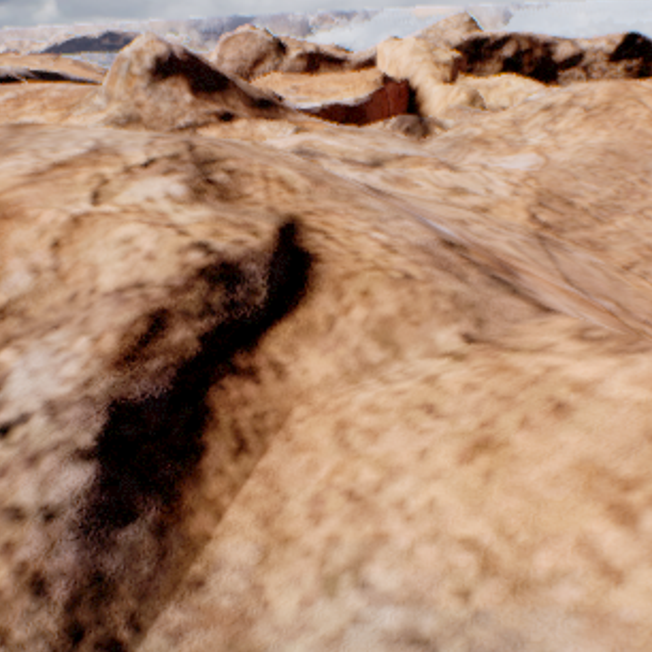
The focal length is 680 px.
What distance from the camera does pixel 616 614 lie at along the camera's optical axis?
2.93 meters

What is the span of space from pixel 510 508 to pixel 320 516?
108 cm

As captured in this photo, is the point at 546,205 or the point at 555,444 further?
the point at 546,205

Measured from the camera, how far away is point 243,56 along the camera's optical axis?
194ft

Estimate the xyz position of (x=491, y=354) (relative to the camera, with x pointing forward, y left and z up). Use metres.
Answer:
(4.64, -1.10, -0.21)

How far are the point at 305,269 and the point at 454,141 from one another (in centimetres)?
1089

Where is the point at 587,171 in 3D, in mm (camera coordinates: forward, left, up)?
(11492, -4145, 2403)

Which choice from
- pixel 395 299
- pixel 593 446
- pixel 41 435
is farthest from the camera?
pixel 395 299

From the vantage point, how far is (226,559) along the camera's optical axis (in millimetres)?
3819

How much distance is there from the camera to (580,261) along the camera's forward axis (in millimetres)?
8208

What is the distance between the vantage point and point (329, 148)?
13248mm

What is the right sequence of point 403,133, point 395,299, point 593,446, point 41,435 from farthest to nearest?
1. point 403,133
2. point 395,299
3. point 41,435
4. point 593,446

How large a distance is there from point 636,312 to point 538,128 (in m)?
8.35

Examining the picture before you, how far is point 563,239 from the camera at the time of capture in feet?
30.1

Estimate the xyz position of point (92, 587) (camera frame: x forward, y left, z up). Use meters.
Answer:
(3.52, 1.28, -1.43)

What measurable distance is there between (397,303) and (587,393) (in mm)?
1670

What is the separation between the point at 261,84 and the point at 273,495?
43293 millimetres

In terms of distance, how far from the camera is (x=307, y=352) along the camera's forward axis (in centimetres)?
483

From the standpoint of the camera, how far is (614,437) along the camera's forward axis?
3.59 m

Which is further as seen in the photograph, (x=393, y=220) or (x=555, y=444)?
(x=393, y=220)

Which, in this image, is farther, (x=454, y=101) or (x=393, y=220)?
(x=454, y=101)

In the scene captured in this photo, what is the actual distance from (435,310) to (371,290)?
1.63 ft

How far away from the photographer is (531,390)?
402 centimetres
